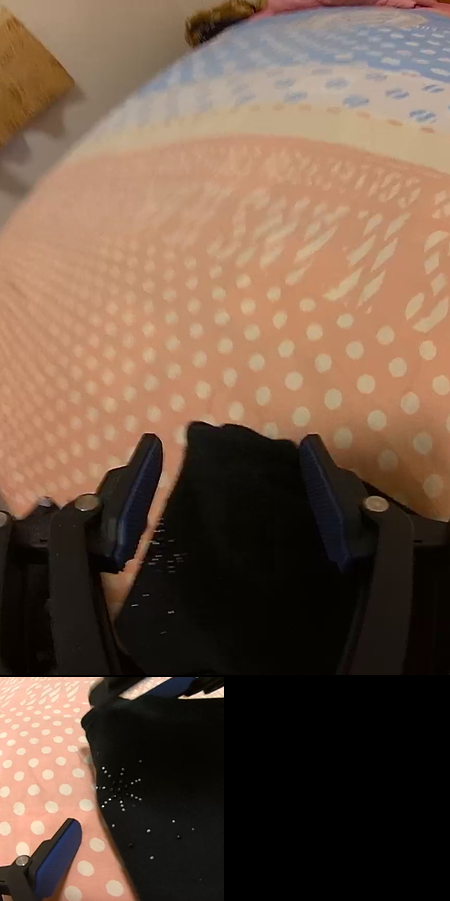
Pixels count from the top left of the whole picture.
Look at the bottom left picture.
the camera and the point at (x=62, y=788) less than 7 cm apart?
no
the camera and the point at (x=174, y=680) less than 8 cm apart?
no
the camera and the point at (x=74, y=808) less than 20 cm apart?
yes
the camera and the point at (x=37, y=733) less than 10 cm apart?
no
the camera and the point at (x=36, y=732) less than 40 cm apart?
yes
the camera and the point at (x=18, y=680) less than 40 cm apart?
yes
